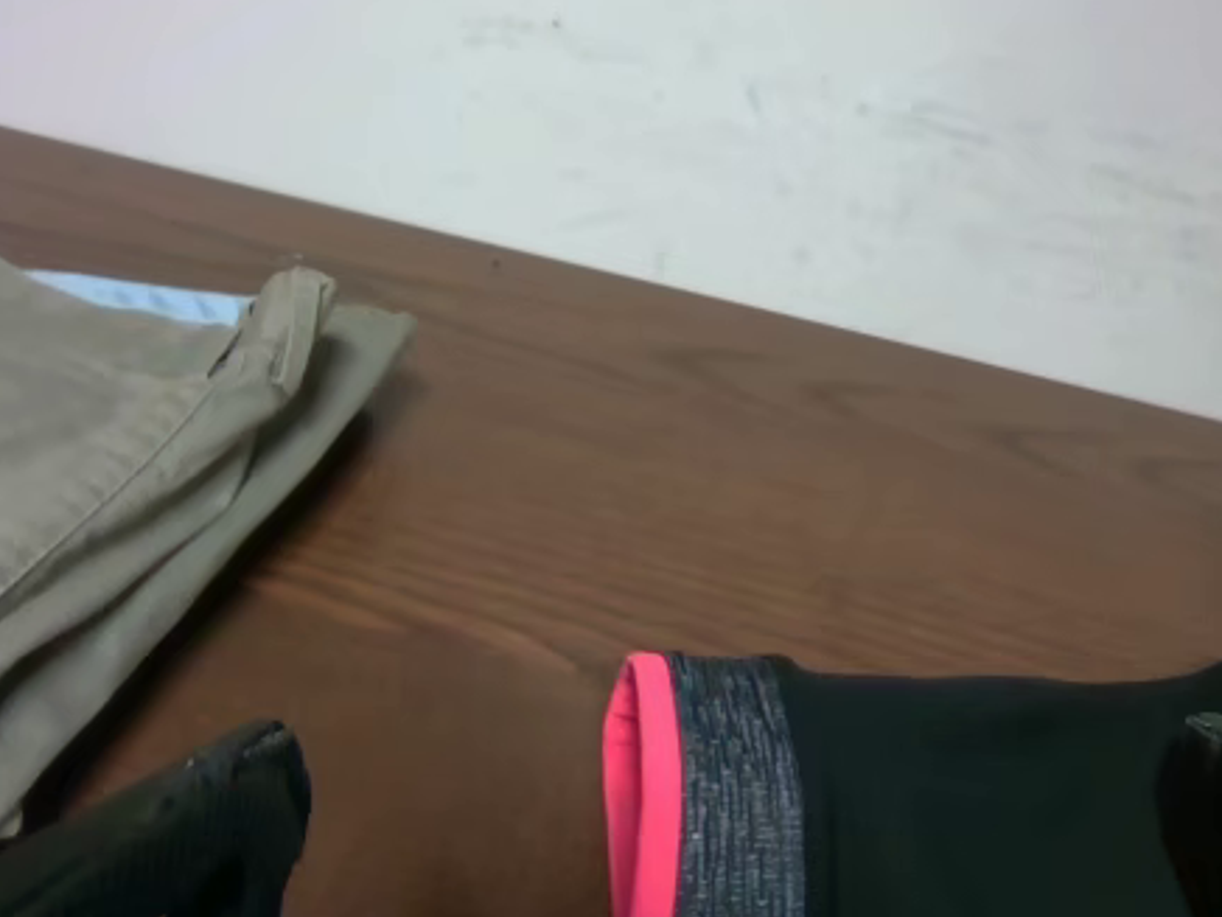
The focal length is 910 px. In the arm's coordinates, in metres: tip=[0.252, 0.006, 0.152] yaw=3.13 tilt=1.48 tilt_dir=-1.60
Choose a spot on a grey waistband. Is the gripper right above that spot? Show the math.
Grey waistband: at (716, 719)
Spot straight below the gripper: below the image
Offset right in the image ≈ 0.024 m
Offset up in the image ≈ 0.113 m
Image right, in the arm's axes = (cos(yaw), sin(yaw)) = (cos(3.13), sin(3.13)) = (-1.000, 0.012)
Image up, in the arm's axes = (-sin(yaw), cos(yaw)) = (-0.012, -1.000)
Move = offset right × image right + offset up × image up = 0.024 × (-1.000, 0.012) + 0.113 × (-0.012, -1.000) = (-0.025, -0.113) m
Target = tip + move = (0.252, 0.006) + (-0.025, -0.113) = (0.227, -0.107) m
Length of the move = √((-0.025)² + (-0.113)²) = 0.116 m
Lined up (within 0.02 m)? 0.116 ≥ 0.02, so no
